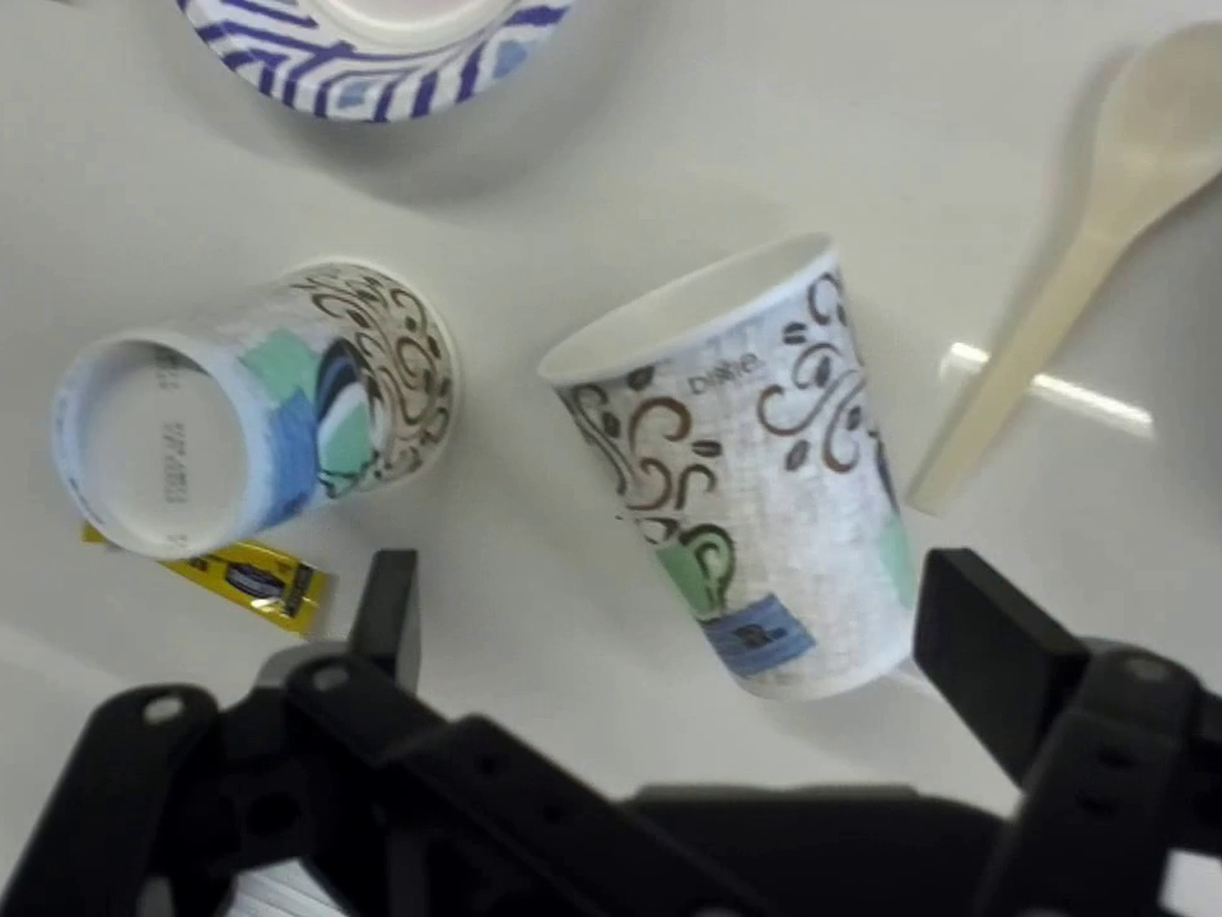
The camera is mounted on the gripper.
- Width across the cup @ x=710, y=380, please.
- In reality, the cup @ x=710, y=380 is 0.067 m wide.
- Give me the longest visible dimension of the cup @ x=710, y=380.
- The span of the cup @ x=710, y=380 along its longest direction is 0.133 m.
